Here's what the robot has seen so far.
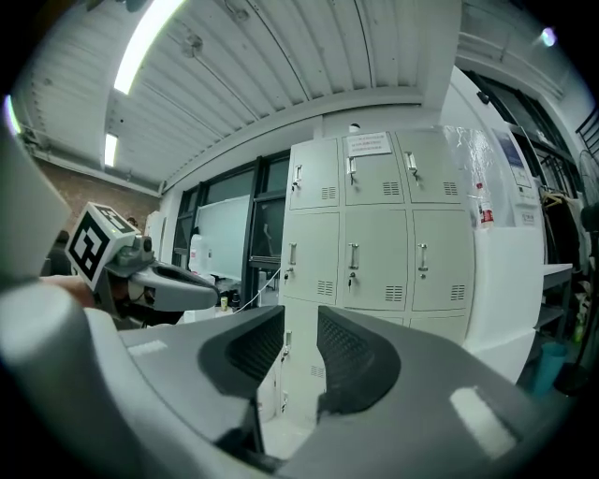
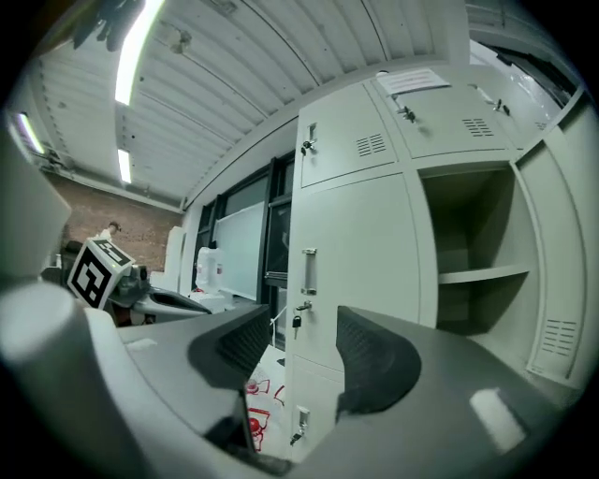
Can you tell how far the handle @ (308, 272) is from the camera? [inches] 12.6 inches
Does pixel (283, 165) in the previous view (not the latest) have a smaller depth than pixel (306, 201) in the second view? no
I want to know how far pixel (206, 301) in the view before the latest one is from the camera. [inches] 5.8 inches
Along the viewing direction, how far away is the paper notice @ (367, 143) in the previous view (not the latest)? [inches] 24.0 inches
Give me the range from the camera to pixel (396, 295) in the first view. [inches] 18.9 inches
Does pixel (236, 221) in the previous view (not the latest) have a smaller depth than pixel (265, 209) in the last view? no
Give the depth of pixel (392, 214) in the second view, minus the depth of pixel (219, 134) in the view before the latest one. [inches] -57.6 inches
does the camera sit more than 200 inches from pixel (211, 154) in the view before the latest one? no
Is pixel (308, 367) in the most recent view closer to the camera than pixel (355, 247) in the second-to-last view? yes
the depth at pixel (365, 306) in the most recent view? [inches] 9.3 inches
